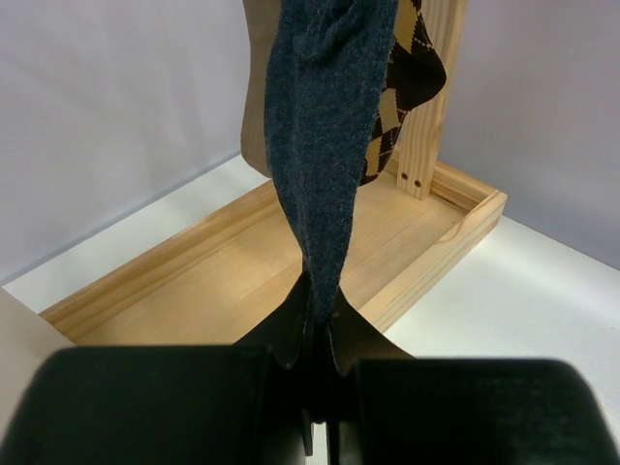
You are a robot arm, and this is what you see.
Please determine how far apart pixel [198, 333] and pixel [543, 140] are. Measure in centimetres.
I'd say 46.8 centimetres.

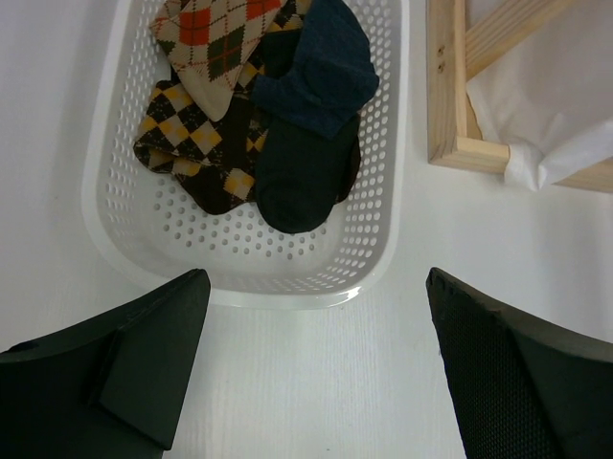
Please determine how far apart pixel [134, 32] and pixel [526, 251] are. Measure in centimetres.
I'd say 47.3 centimetres.

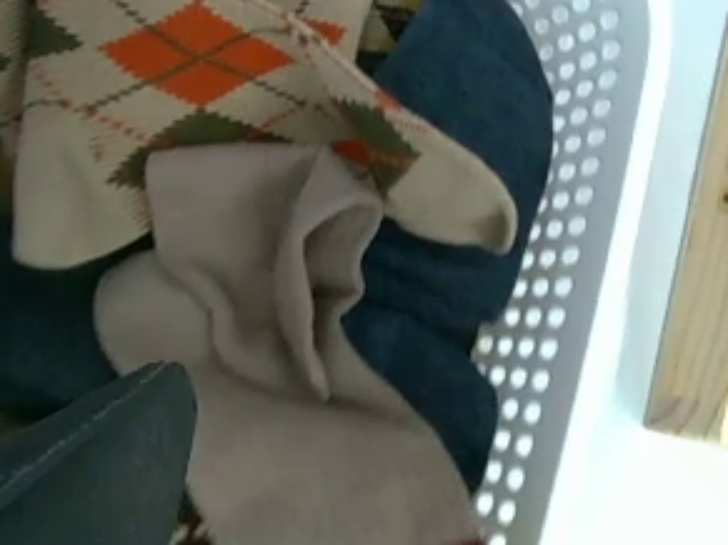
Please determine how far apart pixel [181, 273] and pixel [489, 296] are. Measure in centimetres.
I'd say 9.9 centimetres.

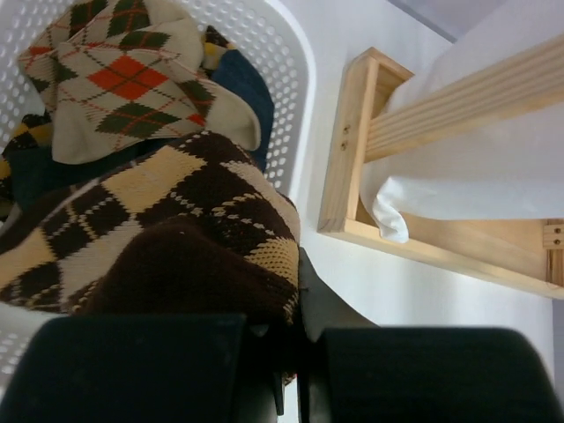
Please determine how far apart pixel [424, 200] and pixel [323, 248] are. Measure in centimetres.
I'd say 13.1 centimetres.

